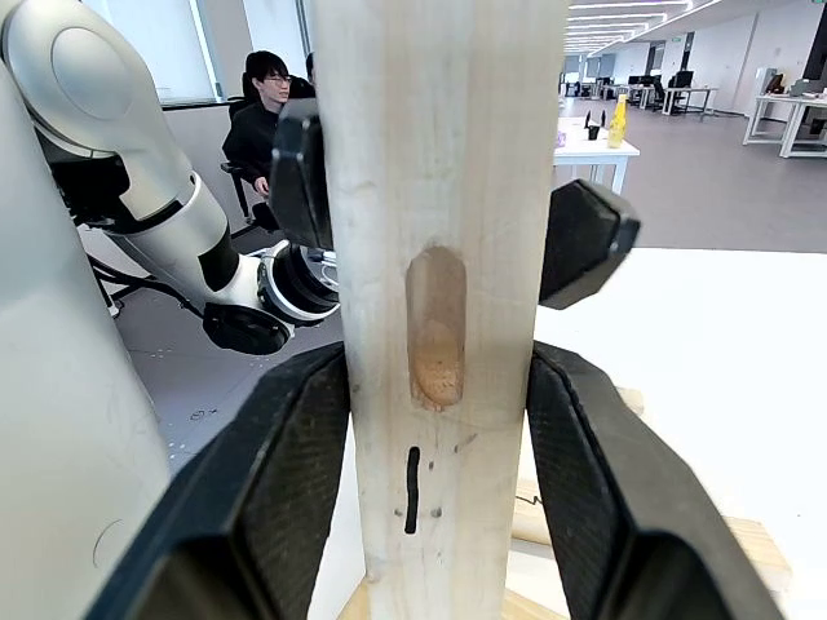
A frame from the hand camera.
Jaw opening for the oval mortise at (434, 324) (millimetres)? Somewhere near 11 millimeters.
